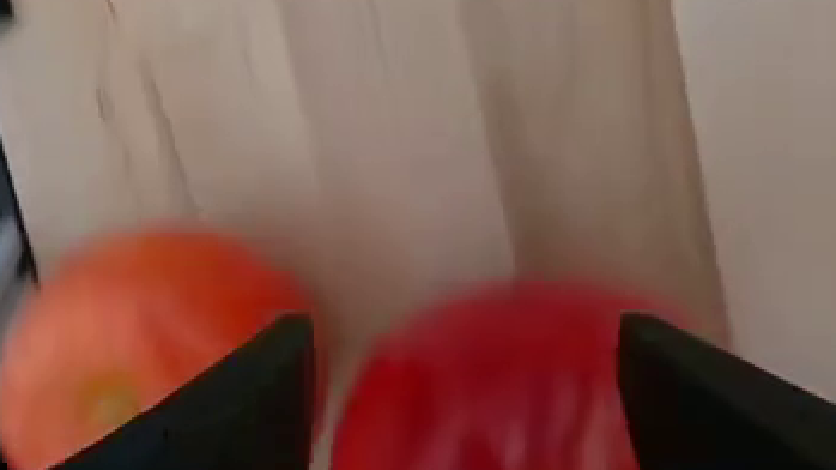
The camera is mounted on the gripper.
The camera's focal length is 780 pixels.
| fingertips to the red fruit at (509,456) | 2.8 cm |
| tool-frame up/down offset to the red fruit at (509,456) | down: 2.6 cm |
